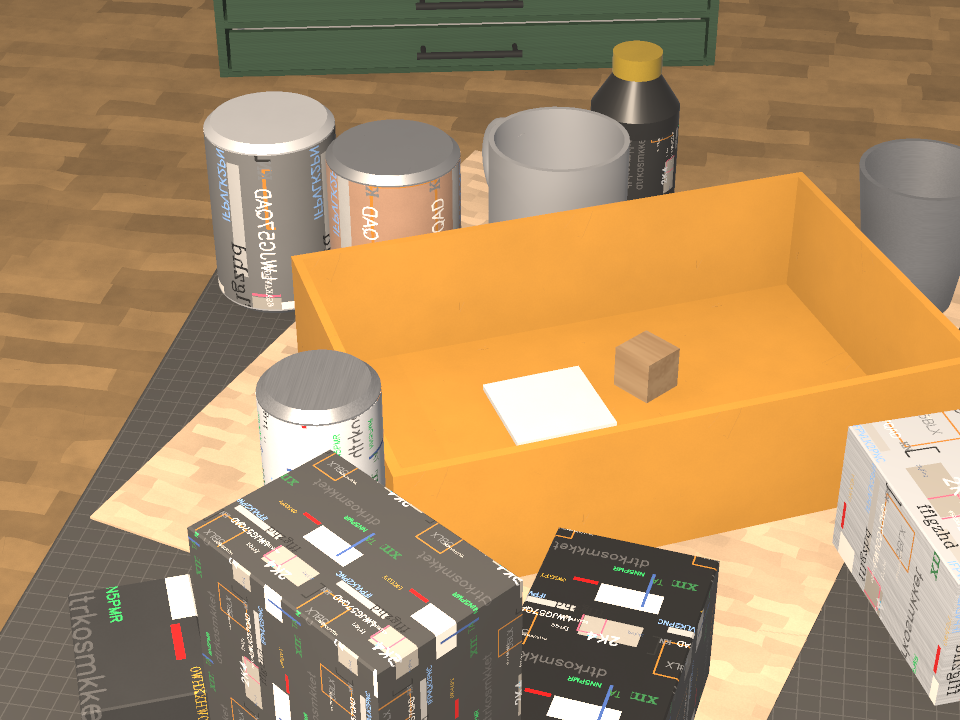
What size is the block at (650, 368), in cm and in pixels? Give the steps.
True size: about 3.9 cm
Endpoints: (615, 349), (676, 383)
Size in the image = sqrt((676 - 615)^2 + (383 - 349)^2) = 70 px
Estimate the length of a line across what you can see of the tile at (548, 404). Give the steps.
True size: about 5.7 cm
Endpoints: (498, 415), (598, 395)
Size in the image = sqrt((598 - 498)^2 + (415 - 395)^2) = 102 px
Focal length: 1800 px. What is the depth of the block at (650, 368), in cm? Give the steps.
Depth = focal length * true size / size in the image = 1800 * 3.9 / 70 = 100.3 cm
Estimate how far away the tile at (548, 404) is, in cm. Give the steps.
Depth = focal length * true size / size in the image = 1800 * 5.7 / 102 = 100.6 cm
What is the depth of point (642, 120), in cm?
107.3
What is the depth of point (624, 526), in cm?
85.9
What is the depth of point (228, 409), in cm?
96.9
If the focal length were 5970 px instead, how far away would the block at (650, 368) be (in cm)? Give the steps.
Depth = focal length * true size / size in the image = 5970 * 3.9 / 70 = 332.6 cm
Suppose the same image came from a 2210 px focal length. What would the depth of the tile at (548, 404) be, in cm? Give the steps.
Depth = focal length * true size / size in the image = 2210 * 5.7 / 102 = 123.5 cm
